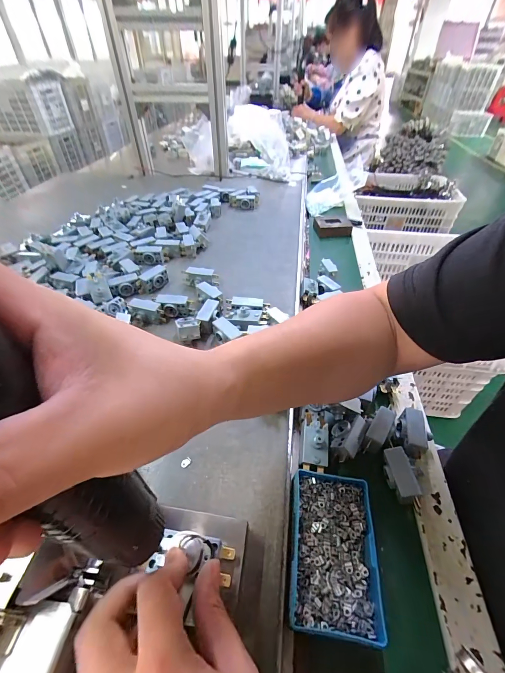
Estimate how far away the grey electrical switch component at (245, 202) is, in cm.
74.5
